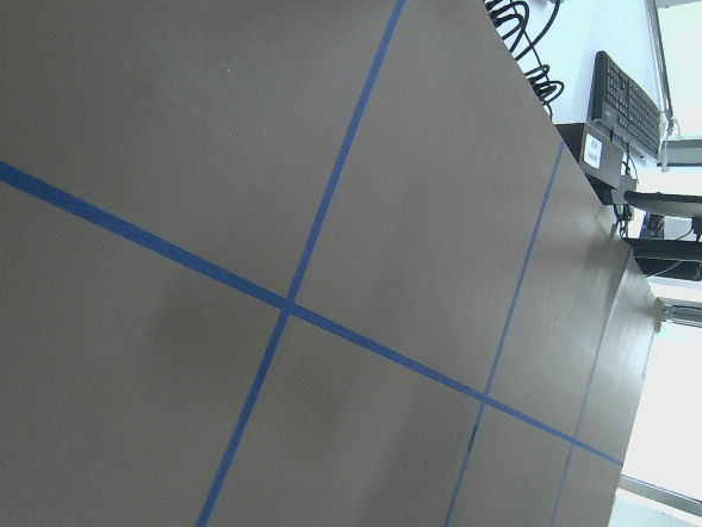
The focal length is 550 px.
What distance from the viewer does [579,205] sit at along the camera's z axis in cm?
89.3

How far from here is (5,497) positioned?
31.5 centimetres

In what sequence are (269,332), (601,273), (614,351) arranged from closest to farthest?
(269,332)
(601,273)
(614,351)

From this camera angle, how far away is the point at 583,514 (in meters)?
1.09

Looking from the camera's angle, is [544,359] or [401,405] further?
[544,359]

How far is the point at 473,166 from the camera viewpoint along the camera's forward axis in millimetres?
645

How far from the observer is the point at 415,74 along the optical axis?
54.7cm

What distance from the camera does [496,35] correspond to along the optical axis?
65.1 centimetres

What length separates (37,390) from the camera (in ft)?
1.06

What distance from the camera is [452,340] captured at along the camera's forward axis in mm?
653

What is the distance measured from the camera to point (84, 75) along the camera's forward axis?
0.32m

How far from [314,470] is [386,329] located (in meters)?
0.15

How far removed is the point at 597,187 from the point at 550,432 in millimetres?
494

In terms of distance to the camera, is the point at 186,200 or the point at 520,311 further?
the point at 520,311

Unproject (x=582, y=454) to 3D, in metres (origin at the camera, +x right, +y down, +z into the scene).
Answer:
(0.439, 0.363, 1.043)

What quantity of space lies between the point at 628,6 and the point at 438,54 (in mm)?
918

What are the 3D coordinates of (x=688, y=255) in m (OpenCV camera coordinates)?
(0.667, -0.015, 1.092)

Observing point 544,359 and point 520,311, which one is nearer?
point 520,311

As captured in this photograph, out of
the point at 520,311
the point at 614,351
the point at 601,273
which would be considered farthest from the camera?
the point at 614,351

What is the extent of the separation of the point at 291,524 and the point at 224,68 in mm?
383

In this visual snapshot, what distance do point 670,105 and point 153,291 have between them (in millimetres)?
1564

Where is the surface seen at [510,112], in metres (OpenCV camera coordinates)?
(0.200, -0.188, 0.694)

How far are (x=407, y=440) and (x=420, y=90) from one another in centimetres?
37.2
